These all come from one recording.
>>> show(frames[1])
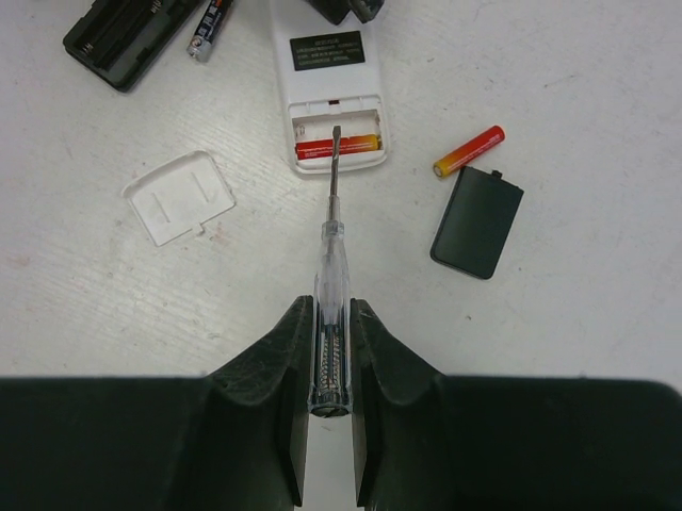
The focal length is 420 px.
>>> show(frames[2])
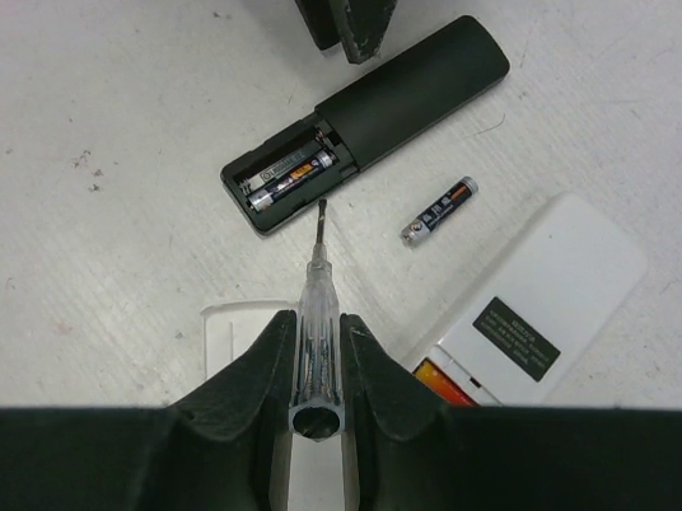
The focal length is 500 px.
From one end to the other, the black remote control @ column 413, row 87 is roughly 15.0 centimetres.
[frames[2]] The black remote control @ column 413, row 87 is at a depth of 24.0 centimetres.
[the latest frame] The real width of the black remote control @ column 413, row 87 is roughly 3.8 centimetres.
